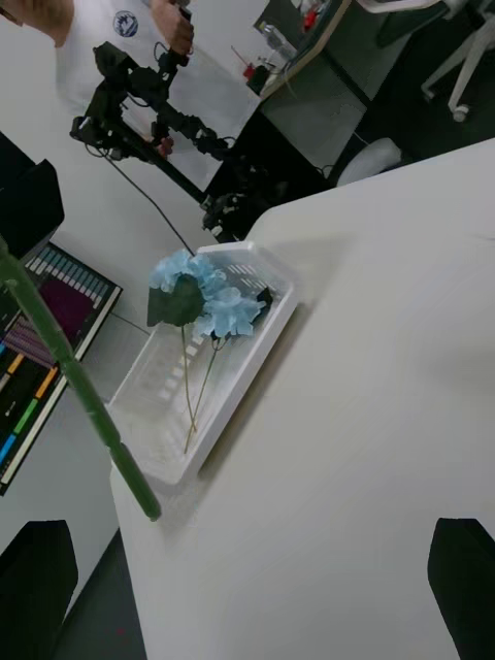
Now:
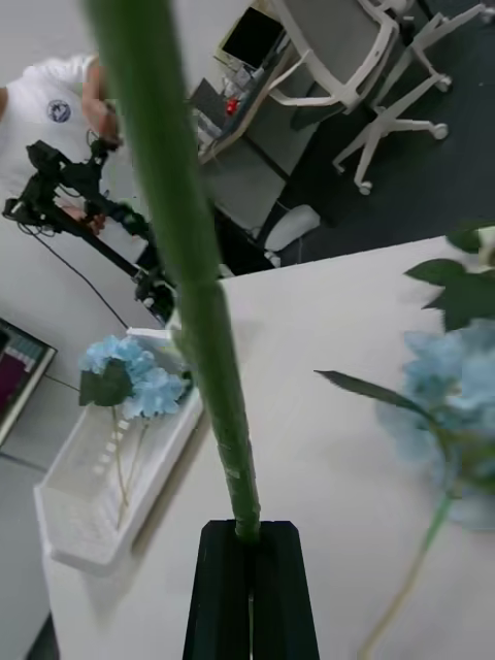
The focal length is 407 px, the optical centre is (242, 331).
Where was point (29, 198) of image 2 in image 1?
[96, 113]
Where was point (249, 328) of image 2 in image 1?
[336, 244]
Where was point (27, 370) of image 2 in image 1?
[94, 307]
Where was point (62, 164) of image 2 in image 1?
[130, 70]
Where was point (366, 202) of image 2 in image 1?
[459, 132]
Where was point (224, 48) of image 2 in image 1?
out of view
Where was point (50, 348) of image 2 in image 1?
[116, 286]
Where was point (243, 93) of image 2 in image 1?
[323, 4]
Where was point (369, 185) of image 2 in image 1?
[465, 109]
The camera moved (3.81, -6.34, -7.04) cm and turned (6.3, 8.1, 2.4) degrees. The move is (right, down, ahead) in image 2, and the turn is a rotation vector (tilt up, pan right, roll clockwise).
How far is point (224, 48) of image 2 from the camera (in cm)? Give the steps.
Same point in image 1: out of view, so can't triangulate
Depth by eye ~ 218.4 cm
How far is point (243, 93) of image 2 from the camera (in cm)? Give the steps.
Same point in image 1: (323, 4)
Lens distortion: too large to triangulate
Depth by eye ~ 212.8 cm
